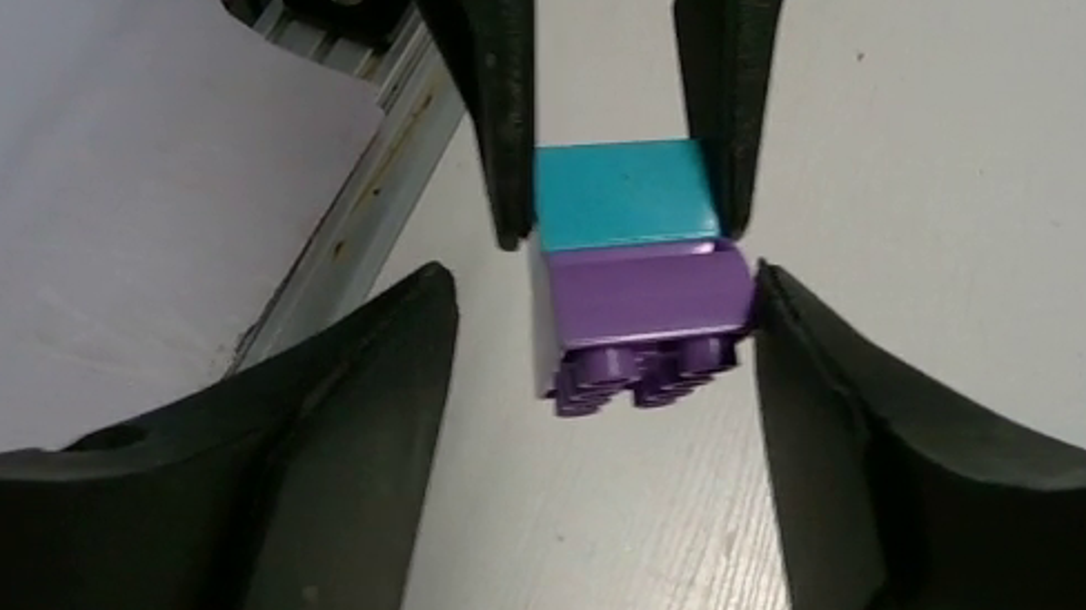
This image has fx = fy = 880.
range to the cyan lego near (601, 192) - 14.9 cm
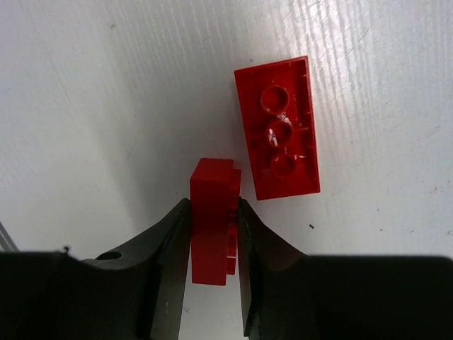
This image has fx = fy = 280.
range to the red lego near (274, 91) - 12.3 cm
